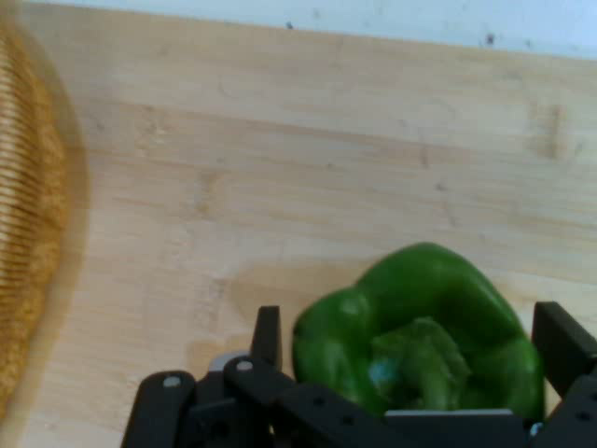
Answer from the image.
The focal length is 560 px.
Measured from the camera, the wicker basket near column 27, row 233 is 21.0 cm away.
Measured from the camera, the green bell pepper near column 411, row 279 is 16.5 cm away.
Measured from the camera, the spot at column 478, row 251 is 22.7 cm away.
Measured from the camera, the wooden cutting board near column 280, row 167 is 24.5 cm away.
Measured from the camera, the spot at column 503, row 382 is 15.1 cm away.
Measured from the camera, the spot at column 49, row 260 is 23.4 cm away.
